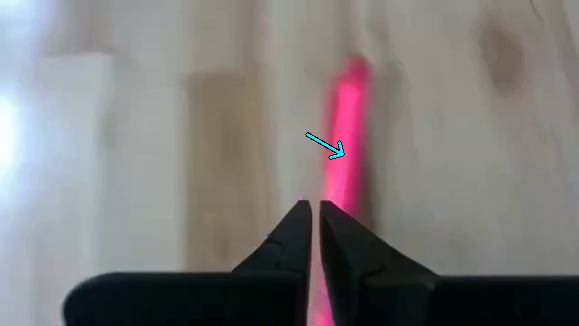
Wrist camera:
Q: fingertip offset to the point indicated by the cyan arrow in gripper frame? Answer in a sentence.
To land the fingertips on the point indicated by the cyan arrow, translate the gripper 12 mm to the right, 15 mm up and 28 mm forward.
